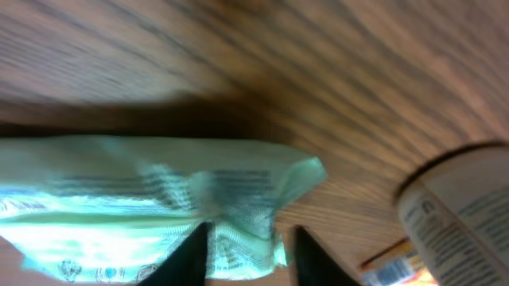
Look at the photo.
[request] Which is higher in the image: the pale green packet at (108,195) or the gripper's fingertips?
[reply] The pale green packet at (108,195)
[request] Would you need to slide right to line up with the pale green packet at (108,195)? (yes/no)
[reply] No
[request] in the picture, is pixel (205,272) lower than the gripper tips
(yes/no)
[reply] Yes
